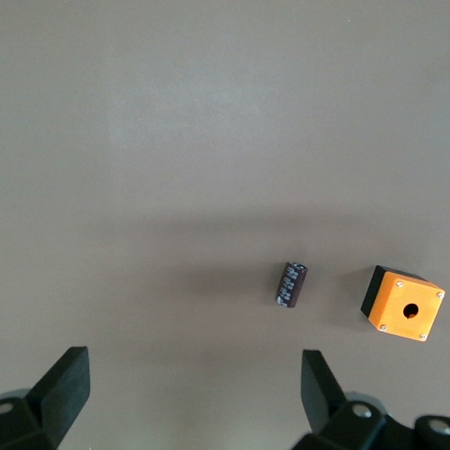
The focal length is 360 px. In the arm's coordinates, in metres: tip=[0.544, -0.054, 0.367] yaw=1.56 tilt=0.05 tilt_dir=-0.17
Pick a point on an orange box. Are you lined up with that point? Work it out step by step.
Orange box: at (402, 302)
Going straight down, the gripper lands at: (214, 226)
Gap right in the image: about 0.252 m
Gap up in the image: about -0.098 m
Image right, in the arm's axes = (cos(yaw), sin(yaw)) = (cos(1.56), sin(1.56)) = (0.011, 1.000)
Image up, in the arm's axes = (-sin(yaw), cos(yaw)) = (-1.000, 0.011)
Move = gap right * image right + gap up * image up = 0.252 * (0.011, 1.000) + (-0.098) * (-1.000, 0.011) = (0.101, 0.251) m
New position = tip + move = (0.544, -0.054) + (0.101, 0.251) = (0.645, 0.197) m
Length of the move = sqrt(0.101^2 + 0.251^2) = 0.271 m
Lined up (within 0.02 m)? 0.271 >= 0.02, so no
